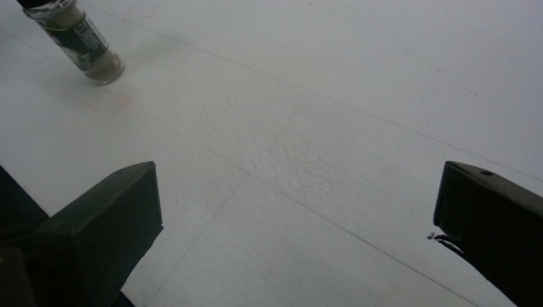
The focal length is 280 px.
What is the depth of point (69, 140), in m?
0.250
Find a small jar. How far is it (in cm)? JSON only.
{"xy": [60, 18], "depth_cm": 22.7}
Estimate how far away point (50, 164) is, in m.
0.238
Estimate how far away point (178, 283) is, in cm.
17.3
